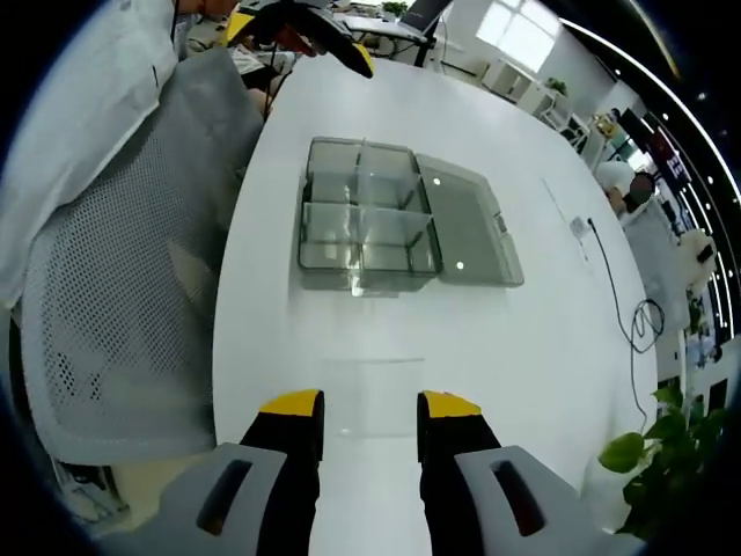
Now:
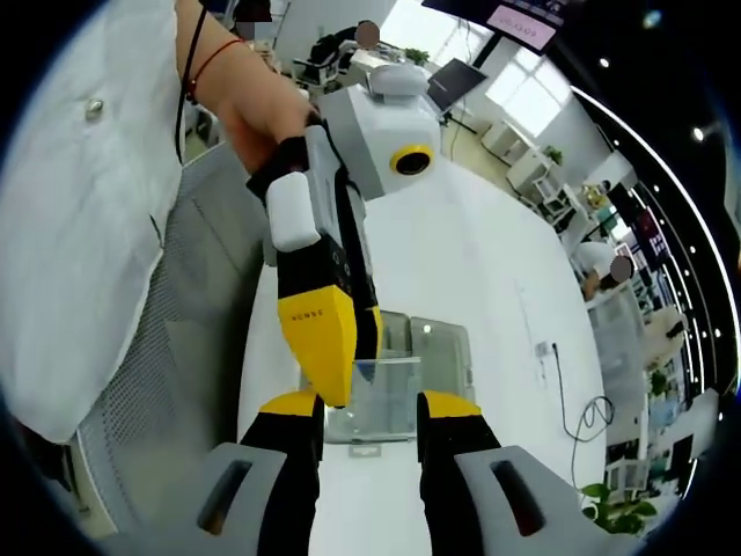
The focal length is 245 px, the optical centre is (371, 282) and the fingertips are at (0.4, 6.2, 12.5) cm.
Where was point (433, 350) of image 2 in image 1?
[450, 194]
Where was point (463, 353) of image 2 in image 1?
[488, 200]
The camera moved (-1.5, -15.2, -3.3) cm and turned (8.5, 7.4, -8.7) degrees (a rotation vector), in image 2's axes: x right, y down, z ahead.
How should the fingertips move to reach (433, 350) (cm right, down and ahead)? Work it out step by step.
Same point in image 1: (450, 194)
Lens distortion: too large to triangulate
Depth ≈ 33.3 cm
Right of the camera ≈ 8.9 cm
Down from the camera ≈ 9.6 cm
From the fingertips = (right, down, depth) - fingertips = (8.9, 9.6, 33.3) - (0.4, 6.2, 12.5) = (8.5, 3.4, 20.8) cm
Would the fingertips close on that exact spot? no
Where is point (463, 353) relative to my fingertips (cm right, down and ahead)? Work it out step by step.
Same point in image 1: (488, 200)
Lens distortion: too large to triangulate
Depth ≈ 35.1 cm
Right of the camera ≈ 14.3 cm
Down from the camera ≈ 11.0 cm
From the fingertips = (right, down, depth) - fingertips = (14.3, 11.0, 35.1) - (0.4, 6.2, 12.5) = (13.9, 4.8, 22.6) cm
Would the fingertips close on that exact spot? no
